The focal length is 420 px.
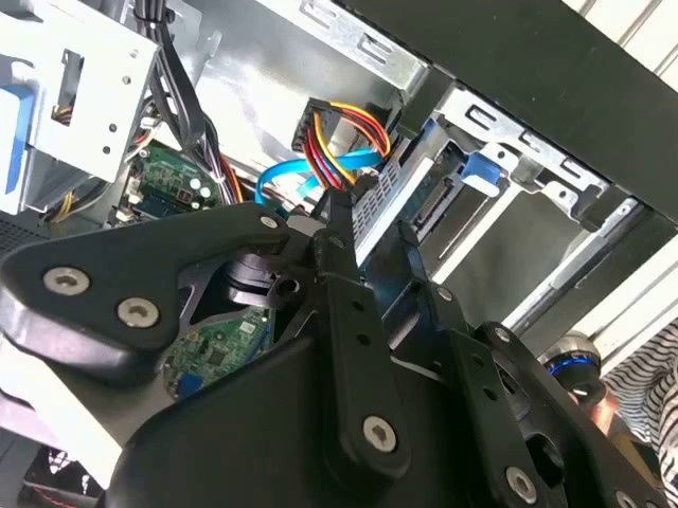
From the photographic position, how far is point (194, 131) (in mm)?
212

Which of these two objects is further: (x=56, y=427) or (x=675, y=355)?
(x=675, y=355)

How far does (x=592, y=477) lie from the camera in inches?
3.11

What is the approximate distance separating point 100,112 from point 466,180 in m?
0.148

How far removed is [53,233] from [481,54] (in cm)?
33.3

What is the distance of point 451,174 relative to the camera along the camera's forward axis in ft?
0.605

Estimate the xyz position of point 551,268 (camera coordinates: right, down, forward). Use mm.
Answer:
(103, 8, 201)

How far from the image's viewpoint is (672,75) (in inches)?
12.31

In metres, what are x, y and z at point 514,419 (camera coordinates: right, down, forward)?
(0.034, 0.032, 0.080)

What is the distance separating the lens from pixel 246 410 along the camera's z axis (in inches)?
2.56

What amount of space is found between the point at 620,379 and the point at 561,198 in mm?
742

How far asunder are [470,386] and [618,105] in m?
0.128

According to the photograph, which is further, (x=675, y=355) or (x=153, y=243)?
(x=675, y=355)

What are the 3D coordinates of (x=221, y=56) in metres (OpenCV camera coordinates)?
(-0.082, -0.140, 0.298)

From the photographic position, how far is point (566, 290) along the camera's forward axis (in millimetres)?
195

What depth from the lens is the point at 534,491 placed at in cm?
6.6

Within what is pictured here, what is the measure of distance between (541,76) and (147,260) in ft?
0.457

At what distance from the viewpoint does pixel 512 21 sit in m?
0.135

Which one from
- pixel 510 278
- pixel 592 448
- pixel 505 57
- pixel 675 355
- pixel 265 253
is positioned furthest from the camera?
pixel 675 355

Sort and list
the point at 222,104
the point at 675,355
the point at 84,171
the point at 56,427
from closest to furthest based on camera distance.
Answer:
the point at 56,427
the point at 84,171
the point at 222,104
the point at 675,355

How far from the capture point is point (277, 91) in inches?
12.28

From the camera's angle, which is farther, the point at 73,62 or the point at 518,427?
the point at 73,62

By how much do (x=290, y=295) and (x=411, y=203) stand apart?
0.112 m
